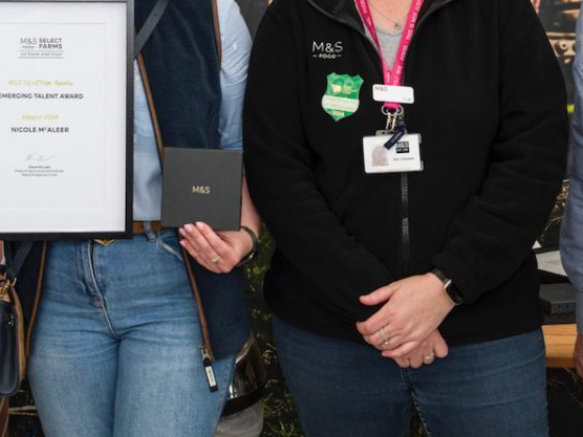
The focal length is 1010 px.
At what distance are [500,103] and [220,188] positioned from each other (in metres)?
0.60

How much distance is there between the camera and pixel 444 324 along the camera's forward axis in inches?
82.1

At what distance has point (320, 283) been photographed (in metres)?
2.06

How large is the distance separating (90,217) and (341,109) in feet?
1.81

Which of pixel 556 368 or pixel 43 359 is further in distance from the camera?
pixel 556 368

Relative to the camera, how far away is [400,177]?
2048mm

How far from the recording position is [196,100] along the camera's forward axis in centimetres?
209

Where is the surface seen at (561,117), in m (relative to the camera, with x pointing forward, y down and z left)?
(2.07, -0.21, -0.55)

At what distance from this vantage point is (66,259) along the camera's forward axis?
2.09 meters

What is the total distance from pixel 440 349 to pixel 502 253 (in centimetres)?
23

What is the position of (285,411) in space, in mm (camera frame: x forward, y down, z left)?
(3499, 652, 21)

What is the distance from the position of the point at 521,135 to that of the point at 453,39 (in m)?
0.24

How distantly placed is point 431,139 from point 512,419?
59cm

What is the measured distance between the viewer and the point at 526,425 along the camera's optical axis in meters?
2.12

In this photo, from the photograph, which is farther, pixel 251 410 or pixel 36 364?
pixel 251 410

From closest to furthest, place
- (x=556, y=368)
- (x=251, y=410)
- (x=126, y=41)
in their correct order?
(x=126, y=41) → (x=251, y=410) → (x=556, y=368)

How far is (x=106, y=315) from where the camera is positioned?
2.07 metres

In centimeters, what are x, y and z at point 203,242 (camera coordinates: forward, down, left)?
(201, 5, 17)

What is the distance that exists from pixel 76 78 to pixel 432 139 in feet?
2.40

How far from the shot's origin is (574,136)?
2.22 meters

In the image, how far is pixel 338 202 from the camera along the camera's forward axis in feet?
6.81

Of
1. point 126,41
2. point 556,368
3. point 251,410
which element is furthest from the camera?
point 556,368

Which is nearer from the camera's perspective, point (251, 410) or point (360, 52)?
point (360, 52)
